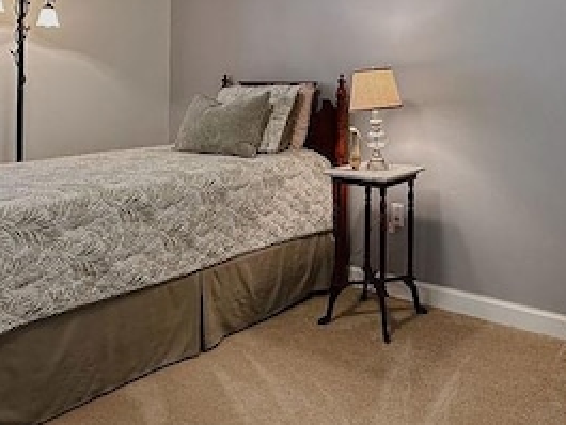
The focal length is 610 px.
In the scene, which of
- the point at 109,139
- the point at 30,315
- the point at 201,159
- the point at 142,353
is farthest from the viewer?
the point at 109,139

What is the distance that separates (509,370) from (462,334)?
0.40 m

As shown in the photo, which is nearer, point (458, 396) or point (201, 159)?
point (458, 396)

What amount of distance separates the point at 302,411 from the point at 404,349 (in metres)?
0.66

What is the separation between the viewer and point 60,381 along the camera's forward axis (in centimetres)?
246

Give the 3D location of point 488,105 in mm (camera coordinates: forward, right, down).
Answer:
(2916, 1033, -536)

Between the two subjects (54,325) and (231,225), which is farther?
(231,225)

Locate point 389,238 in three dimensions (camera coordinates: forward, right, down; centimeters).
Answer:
(346, 62, 14)

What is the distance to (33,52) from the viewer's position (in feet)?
12.8

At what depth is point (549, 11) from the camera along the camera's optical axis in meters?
2.63

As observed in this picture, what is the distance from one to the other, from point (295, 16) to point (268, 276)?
5.28ft

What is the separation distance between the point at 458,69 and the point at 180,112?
229 centimetres

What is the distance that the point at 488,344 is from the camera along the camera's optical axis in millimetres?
2796

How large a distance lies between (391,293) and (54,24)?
2.56m

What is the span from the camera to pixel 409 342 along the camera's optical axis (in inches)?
113

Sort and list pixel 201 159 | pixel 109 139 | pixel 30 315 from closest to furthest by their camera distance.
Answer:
pixel 30 315, pixel 201 159, pixel 109 139

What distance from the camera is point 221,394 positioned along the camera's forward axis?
2538 mm

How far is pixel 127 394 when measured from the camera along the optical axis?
2.60 meters

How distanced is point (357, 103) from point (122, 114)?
2.03 meters

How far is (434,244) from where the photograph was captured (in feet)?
10.7

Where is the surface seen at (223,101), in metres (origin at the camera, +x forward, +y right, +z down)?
(3.66, -0.33, -0.67)

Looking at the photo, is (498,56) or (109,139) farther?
(109,139)

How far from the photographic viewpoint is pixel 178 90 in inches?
180
